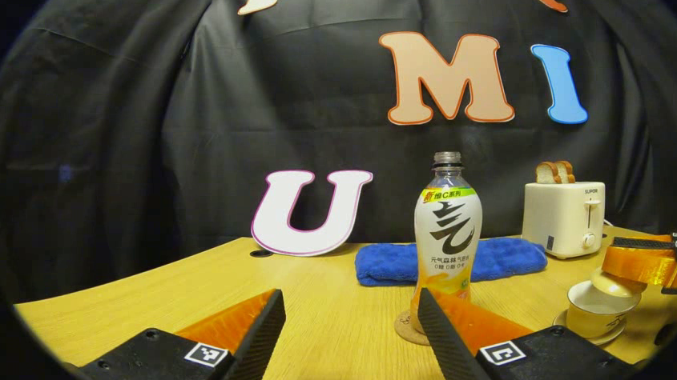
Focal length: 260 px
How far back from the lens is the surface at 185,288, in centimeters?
40.4 cm.

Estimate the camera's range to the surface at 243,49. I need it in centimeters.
84.5 cm.

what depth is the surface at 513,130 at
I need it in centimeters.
67.2 cm.

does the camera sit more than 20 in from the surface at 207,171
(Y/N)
Y.

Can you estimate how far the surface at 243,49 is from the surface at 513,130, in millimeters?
1066 mm.

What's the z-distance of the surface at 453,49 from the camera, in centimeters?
67.1 cm.

